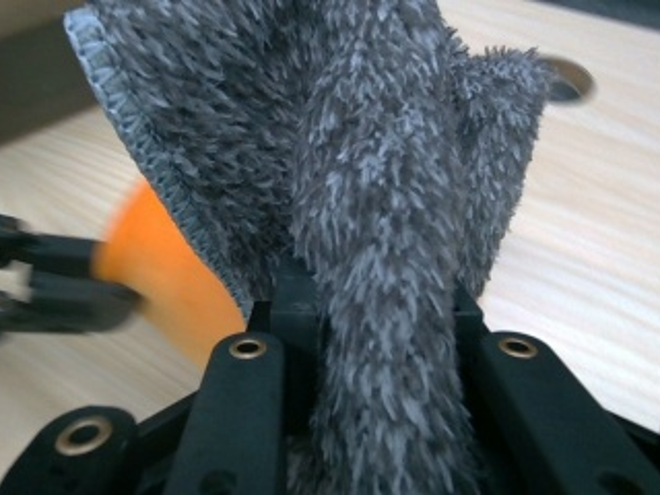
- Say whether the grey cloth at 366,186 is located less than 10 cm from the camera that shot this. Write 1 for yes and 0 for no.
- 1
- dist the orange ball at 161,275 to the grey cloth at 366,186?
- 9 cm
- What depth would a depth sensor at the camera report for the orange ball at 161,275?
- 14 cm
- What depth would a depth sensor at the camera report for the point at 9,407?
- 21 cm
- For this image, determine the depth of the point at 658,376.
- 21 cm
